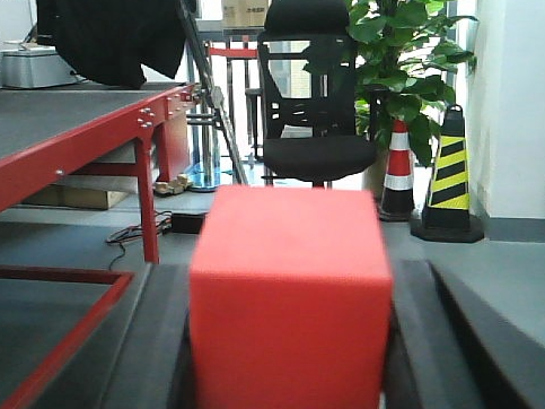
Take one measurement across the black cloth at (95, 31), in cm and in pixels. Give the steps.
Physical span ≈ 58.7 cm
Edge pixels: (40, 33), (183, 29)
Span in pixels = sqrt((183 - 40)^2 + (33 - 29)^2) = 143 px
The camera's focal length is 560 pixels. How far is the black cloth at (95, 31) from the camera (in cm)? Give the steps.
Depth = focal length * physical span / span in pixels = 560 * 58.7 / 143 = 229.9 cm
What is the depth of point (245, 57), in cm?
321.2
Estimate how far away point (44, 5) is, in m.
2.231
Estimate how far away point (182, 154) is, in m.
2.374
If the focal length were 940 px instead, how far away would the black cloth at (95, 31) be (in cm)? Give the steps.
Depth = focal length * physical span / span in pixels = 940 * 58.7 / 143 = 385.9 cm
